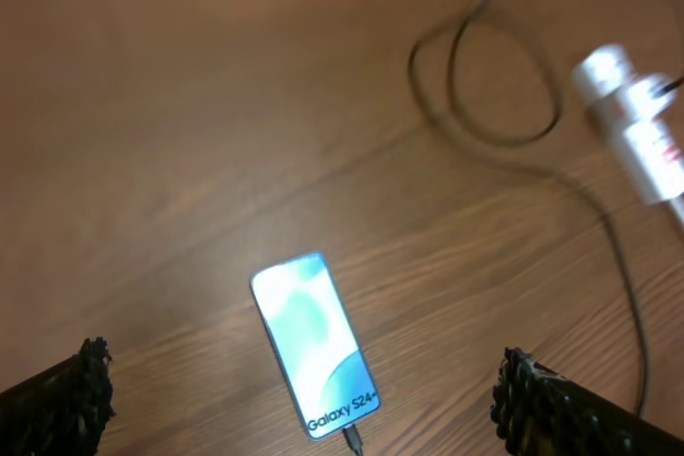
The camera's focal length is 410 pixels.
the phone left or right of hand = right
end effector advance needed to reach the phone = 8 inches
